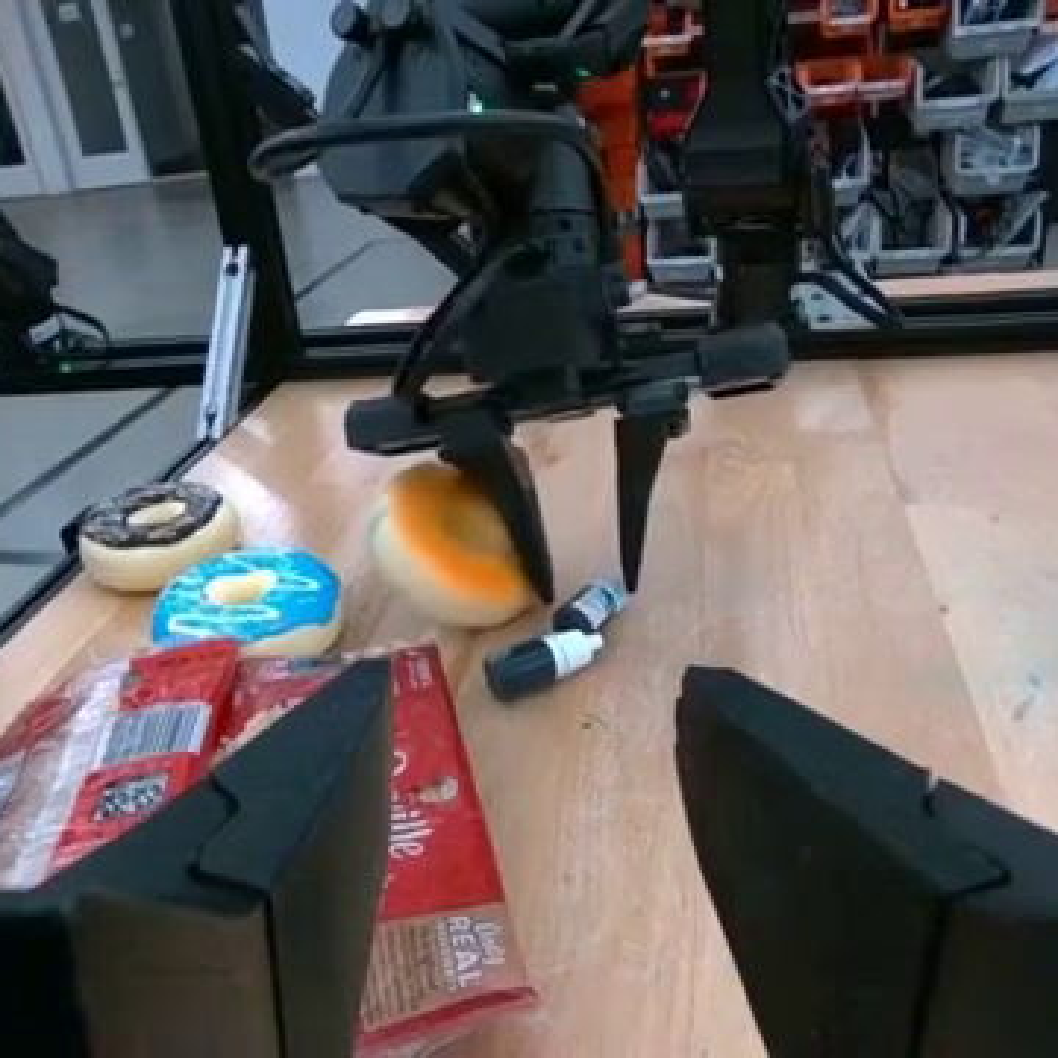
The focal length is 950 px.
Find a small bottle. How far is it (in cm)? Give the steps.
Position in the image: (536, 662)
Endpoints: (487, 682), (601, 641)
Size in the image = √((601 - 487)² + (682 - 641)²) = 121 px
Physical size ≈ 4.9 cm
Depth = focal length × physical size / size in the image = 950 × 4.9 / 121 = 38.5 cm
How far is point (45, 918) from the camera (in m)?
0.04
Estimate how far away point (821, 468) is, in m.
0.50
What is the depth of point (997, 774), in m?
0.30
